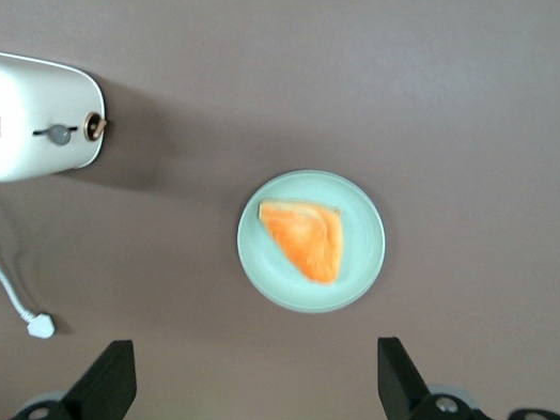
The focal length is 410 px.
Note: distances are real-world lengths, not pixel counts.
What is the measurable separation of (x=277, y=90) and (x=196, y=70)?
11.2cm

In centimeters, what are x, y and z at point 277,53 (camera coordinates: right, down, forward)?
(-0.4, -20.2, 52.4)

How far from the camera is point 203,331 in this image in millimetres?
643

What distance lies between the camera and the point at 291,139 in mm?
549

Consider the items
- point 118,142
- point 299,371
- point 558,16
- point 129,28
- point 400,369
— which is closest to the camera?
point 400,369

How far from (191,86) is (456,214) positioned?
0.395 meters

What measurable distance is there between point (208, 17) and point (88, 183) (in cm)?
29.5

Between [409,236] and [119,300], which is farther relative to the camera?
[119,300]

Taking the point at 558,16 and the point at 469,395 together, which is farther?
the point at 469,395

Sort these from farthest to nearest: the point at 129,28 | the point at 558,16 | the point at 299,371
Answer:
the point at 299,371 > the point at 129,28 > the point at 558,16

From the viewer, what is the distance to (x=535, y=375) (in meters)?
0.592

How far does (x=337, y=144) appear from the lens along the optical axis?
0.543 metres

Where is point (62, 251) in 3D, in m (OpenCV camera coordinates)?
(-0.336, 0.064, 0.640)

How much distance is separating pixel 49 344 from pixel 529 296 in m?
0.742

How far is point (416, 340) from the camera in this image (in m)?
0.601

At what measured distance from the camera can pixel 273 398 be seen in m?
0.658

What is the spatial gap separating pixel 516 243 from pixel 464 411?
0.531 metres

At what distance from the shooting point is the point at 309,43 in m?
0.515

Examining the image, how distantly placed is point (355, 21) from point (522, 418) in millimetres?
500

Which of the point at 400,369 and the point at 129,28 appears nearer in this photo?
the point at 400,369

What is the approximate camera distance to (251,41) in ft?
1.717

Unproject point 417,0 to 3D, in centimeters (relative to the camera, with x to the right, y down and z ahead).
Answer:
(16.7, -25.6, 48.7)

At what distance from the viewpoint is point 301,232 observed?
0.534m
